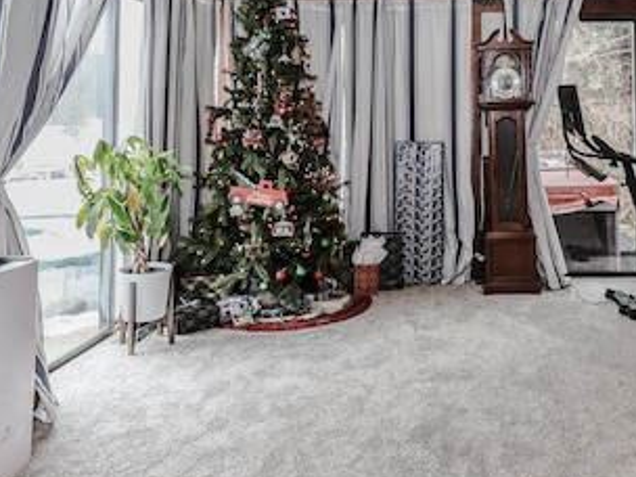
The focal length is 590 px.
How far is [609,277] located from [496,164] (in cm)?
149

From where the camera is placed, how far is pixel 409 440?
8.20ft

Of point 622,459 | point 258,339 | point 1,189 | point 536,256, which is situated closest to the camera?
point 622,459

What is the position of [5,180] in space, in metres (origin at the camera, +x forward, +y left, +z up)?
(2.87, 1.35, 0.28)

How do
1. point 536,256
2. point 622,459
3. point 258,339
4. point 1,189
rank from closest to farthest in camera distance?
point 622,459, point 1,189, point 258,339, point 536,256

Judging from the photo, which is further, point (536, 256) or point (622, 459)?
point (536, 256)

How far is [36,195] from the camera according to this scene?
359cm

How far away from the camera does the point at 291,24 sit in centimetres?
410

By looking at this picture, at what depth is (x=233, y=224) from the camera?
424 cm

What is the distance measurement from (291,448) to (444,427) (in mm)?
629

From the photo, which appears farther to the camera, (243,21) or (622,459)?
(243,21)

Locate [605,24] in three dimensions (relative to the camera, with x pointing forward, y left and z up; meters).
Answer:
(4.65, -2.50, 1.86)

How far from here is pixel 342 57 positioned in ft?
16.1

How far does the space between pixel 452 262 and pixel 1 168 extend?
326cm

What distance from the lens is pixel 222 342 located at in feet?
12.6

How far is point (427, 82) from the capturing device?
4.84m

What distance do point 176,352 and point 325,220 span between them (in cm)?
128

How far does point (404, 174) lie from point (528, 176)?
1.01 metres

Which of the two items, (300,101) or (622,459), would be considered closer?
(622,459)

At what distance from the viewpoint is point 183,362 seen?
3.54 metres

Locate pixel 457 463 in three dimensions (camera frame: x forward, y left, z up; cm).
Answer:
(231, -54, -83)

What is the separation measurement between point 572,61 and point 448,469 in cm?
385

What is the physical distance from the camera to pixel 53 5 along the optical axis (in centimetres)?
295
